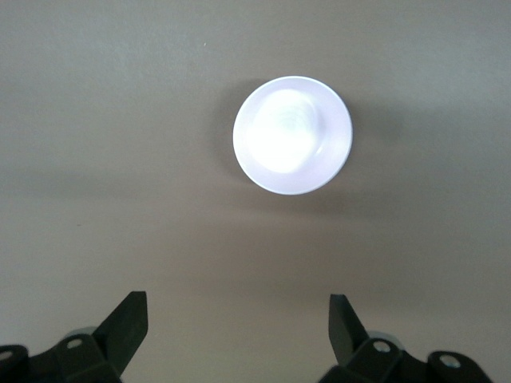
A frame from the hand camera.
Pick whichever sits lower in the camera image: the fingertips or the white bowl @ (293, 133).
The fingertips

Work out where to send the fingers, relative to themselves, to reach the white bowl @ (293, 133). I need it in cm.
Right 5.0cm; up 11.4cm; forward 19.2cm

